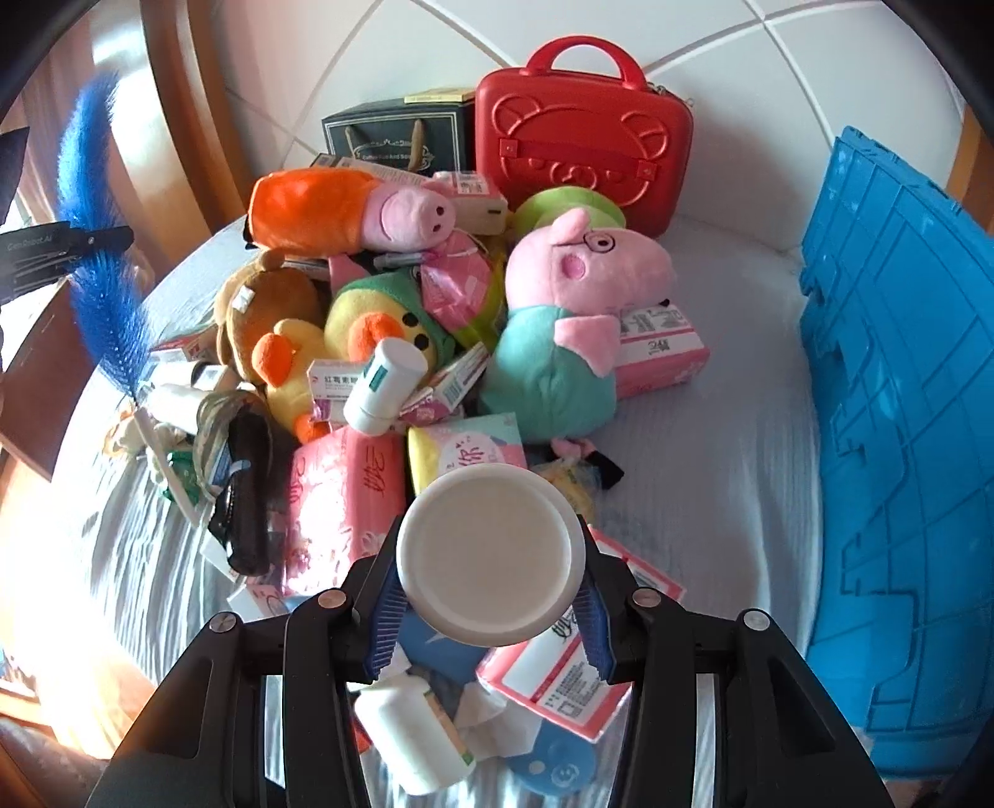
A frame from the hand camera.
Q: From the camera's view, which side of the teal-shirted pig at (571, 311) should you push, left or right, to slide it toward the white bottle at (384, 385)?
A: right
Q: Counting pixel columns from the left edge, does the teal-shirted pig at (571, 311) sit in a higher-numbered column than the white bottle at (384, 385)?
A: yes
Q: For which would a laser rangefinder at the camera measure a shorter light flight time: the white round-lidded jar or the black pouch?
A: the white round-lidded jar
Q: Would a depth camera at this viewpoint give the white round-lidded jar a greater depth reading than the orange-clad pig at (348, 211)?
A: no
Q: Viewed from the camera, which direction does the black pouch move if it trades places with the white round-lidded jar: left or right?
A: right
Q: If the black pouch and the white round-lidded jar were both pushed leftward across the camera's view, which of the black pouch or the white round-lidded jar would be in the lead?
A: the black pouch
